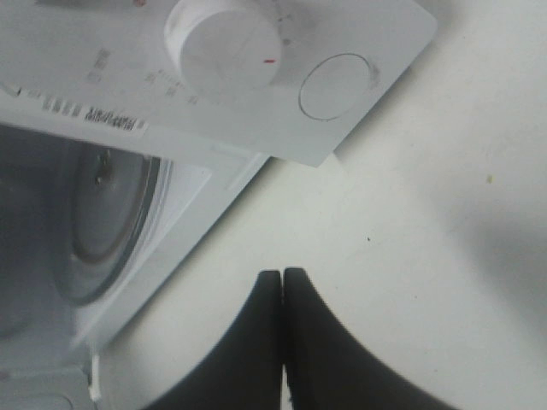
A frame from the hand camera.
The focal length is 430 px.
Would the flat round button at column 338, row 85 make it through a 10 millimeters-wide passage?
No
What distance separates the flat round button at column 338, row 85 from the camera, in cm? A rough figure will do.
About 19 centimeters
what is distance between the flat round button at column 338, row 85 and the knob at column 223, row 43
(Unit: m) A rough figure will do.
About 0.07 meters
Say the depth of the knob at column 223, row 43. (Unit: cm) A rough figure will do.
About 14 centimeters
